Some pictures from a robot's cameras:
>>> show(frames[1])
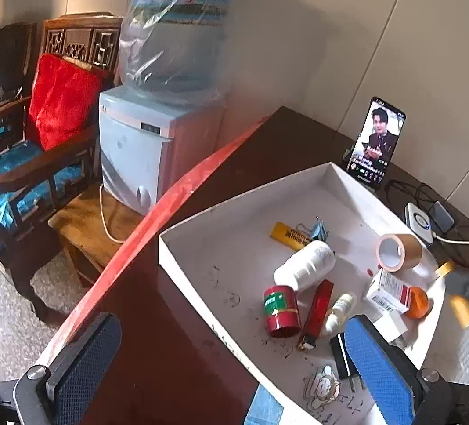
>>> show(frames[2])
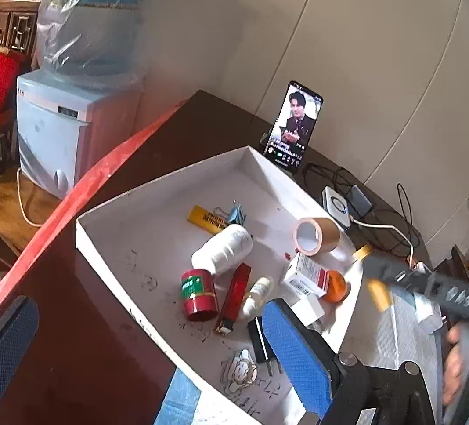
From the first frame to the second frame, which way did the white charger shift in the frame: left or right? Left
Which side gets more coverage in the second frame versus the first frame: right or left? Right
